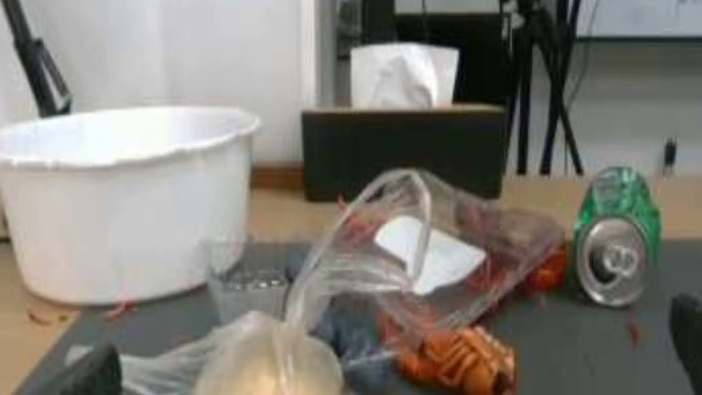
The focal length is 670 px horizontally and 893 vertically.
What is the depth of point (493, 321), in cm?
48.3
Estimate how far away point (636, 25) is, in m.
2.443
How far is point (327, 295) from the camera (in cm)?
33.0
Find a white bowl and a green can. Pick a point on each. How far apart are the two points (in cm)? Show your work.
White bowl: at (117, 194), depth ~ 47.4 cm
Green can: at (619, 226), depth ~ 48.4 cm
Difference in the image plane ~ 36.5 cm
Depth difference = 48.4 - 47.4 = 1.0 cm
Distance = sqrt(difference in the image plane**2 + depth difference**2) = sqrt(36.5**2 + 1.0**2) = 36.5 cm
